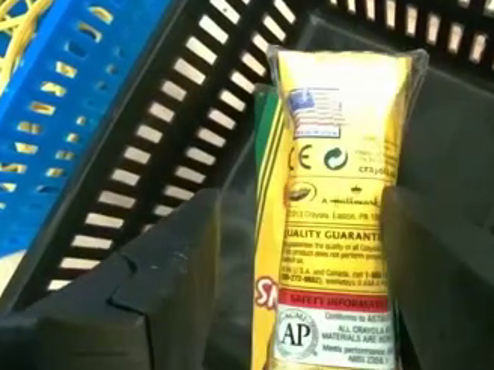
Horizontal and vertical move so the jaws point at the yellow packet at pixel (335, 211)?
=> To face the yellow packet at pixel (335, 211) head-on, the hand should translate 0.5 cm to the right and 0.0 cm up.
